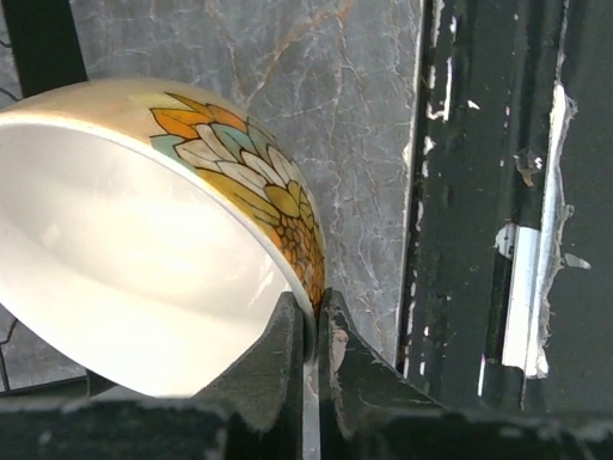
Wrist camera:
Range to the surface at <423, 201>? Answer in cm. 26.3 cm, roughly.
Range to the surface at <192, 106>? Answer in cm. 12.9 cm, roughly.
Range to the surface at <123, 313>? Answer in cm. 18.8 cm, roughly.
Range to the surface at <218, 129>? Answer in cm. 12.5 cm, roughly.
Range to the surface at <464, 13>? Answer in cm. 25.1 cm, roughly.
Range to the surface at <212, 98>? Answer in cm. 13.9 cm, roughly.
